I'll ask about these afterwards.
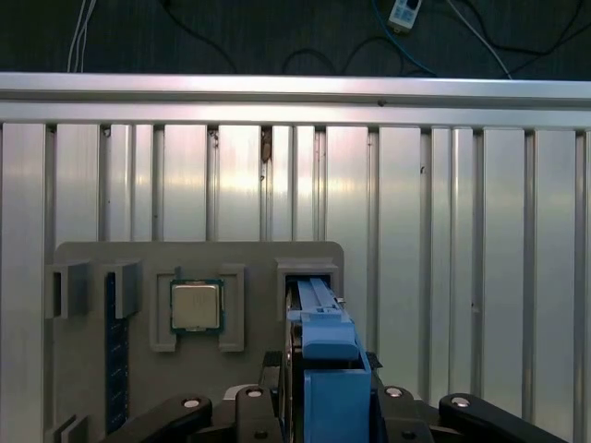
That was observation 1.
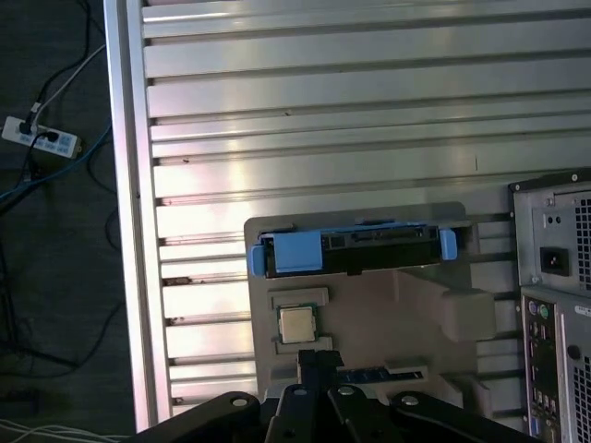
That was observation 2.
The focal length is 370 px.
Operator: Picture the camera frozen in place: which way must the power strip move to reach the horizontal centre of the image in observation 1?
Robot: left
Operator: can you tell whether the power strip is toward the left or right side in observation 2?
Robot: left
